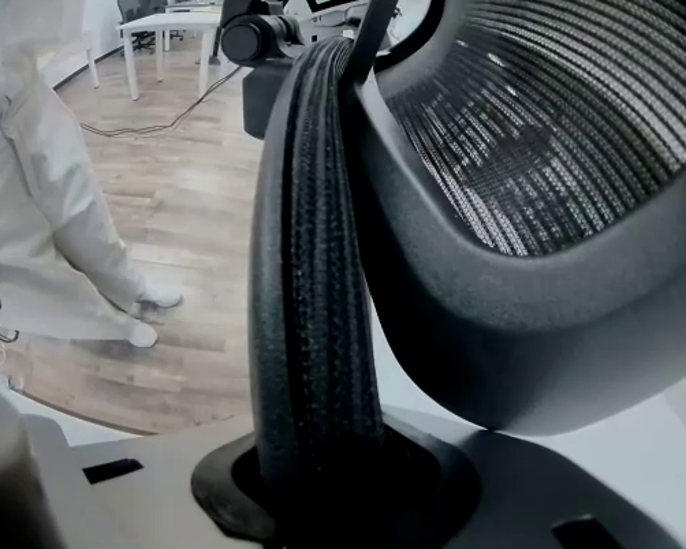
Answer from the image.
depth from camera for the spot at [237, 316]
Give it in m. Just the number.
0.862
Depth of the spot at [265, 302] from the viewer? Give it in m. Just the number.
0.068
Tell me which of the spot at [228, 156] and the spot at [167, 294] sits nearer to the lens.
spot at [167, 294]
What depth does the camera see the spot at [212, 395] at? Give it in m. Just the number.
0.667
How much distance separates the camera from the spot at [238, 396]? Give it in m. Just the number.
0.716
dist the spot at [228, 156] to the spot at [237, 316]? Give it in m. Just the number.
1.052
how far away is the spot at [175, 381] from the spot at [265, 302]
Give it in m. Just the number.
0.942
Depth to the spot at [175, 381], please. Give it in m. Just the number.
0.618
